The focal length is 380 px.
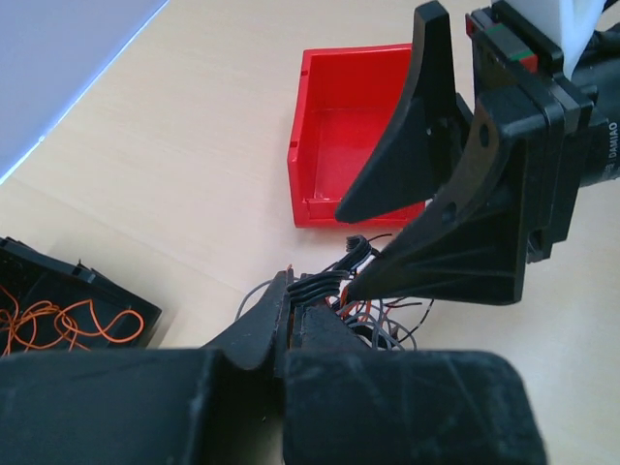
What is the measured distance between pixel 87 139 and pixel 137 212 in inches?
6.01

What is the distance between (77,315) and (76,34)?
15.06 inches

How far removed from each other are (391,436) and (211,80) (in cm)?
54.5

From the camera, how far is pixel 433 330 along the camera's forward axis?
0.33 m

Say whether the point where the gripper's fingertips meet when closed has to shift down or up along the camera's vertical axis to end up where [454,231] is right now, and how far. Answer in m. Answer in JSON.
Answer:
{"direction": "up", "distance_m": 0.019}

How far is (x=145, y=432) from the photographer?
0.03 metres

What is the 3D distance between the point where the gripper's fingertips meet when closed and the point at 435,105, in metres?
0.11

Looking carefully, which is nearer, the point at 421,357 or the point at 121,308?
the point at 421,357

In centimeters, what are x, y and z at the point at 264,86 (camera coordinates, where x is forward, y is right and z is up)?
(48.5, -6.1, 19.4)

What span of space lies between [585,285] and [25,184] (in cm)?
62.6

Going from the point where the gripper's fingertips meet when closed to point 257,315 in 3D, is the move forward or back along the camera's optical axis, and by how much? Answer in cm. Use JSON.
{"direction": "back", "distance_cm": 5.1}

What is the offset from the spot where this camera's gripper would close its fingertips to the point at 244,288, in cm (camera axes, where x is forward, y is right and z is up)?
(22.0, -6.1, -3.3)

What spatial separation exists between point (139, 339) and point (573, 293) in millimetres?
378

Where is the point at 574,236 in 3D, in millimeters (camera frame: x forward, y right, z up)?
(345, 241, 1)

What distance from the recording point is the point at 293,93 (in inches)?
18.62

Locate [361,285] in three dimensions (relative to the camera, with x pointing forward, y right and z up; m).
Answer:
(0.184, 0.024, -0.023)

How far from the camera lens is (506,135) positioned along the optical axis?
0.10 metres

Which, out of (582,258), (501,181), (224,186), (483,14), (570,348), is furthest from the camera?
(224,186)

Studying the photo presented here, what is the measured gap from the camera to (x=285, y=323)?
9.3 centimetres

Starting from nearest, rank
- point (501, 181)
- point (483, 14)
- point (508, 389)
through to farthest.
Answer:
point (508, 389) < point (501, 181) < point (483, 14)

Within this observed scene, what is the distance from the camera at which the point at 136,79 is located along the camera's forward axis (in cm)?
52.9

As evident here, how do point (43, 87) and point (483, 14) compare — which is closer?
point (483, 14)

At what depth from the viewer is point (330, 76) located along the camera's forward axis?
40.4 cm

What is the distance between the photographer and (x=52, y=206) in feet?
1.47

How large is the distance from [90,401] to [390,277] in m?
0.16

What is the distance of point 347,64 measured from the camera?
39.2 cm

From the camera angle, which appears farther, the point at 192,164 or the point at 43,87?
the point at 43,87
